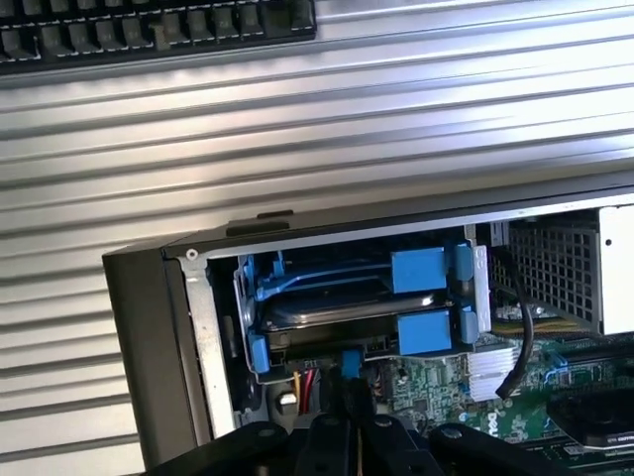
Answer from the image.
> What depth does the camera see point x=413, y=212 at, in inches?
6.9 inches
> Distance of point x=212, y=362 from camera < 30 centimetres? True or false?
true
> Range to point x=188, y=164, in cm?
33.9 centimetres
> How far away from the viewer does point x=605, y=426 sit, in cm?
29.2 centimetres
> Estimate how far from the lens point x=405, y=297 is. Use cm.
20.1 centimetres
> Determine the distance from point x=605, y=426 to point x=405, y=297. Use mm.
225 millimetres
